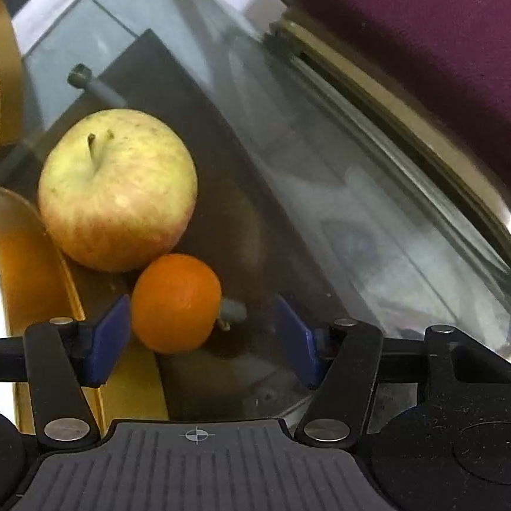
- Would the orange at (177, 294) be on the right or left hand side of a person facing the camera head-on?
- Right
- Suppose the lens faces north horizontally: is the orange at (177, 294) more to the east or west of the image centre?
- West
